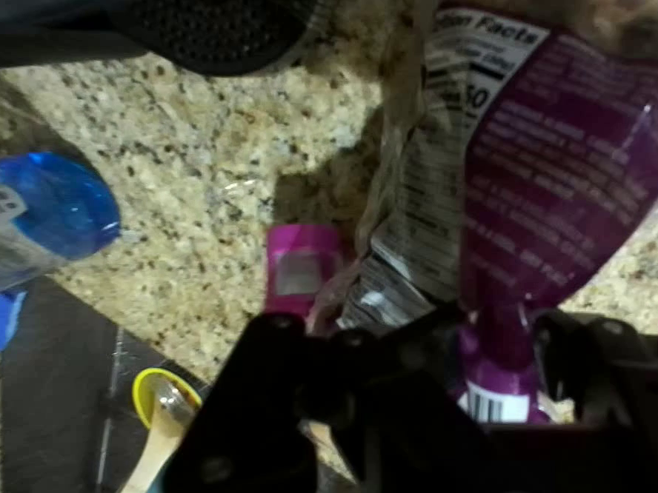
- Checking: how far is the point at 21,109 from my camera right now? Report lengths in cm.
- ~36.7 centimetres.
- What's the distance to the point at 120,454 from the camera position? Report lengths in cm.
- ~74.6 centimetres.
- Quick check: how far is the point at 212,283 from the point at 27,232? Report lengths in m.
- ~0.100 metres.
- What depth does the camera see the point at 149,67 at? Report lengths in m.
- ~0.304 metres.
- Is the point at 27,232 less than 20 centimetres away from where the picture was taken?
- No.
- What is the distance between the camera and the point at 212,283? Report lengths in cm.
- ~33.5 centimetres.
